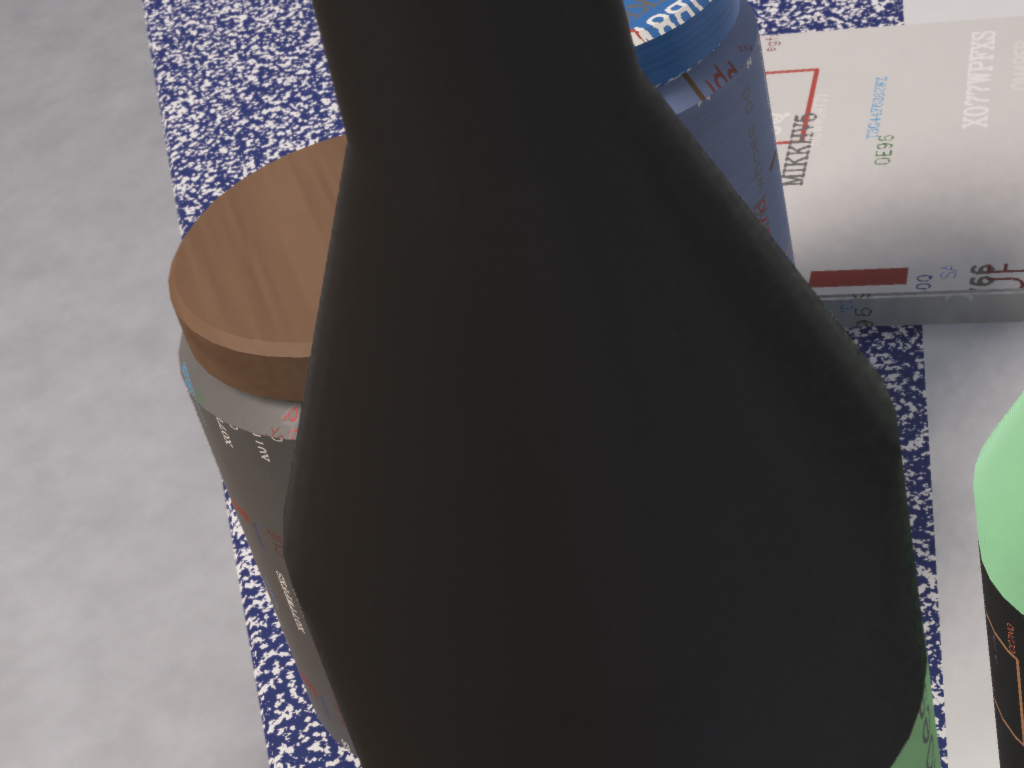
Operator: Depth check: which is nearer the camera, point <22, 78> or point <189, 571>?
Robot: point <189, 571>
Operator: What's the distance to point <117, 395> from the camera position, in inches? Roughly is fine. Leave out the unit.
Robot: 69
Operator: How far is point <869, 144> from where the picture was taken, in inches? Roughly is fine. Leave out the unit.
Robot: 24
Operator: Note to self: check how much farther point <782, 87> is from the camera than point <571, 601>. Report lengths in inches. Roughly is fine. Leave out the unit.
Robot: 17
